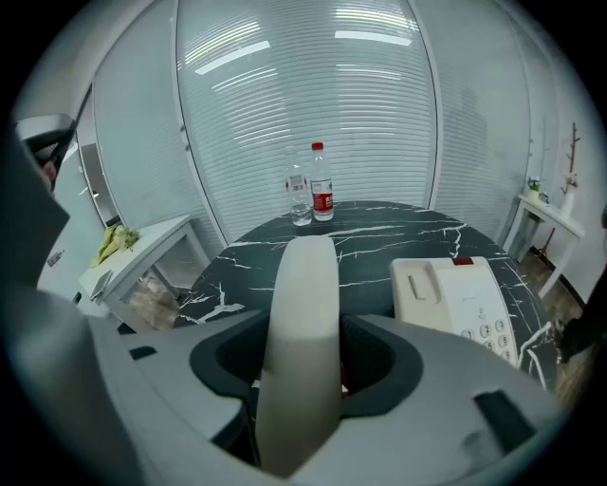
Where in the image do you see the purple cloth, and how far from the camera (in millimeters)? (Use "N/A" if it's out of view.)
N/A
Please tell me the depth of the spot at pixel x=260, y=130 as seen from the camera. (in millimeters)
466 millimetres
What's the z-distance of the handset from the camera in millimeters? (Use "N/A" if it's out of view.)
103 millimetres
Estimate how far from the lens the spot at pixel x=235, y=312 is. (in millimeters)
202 millimetres
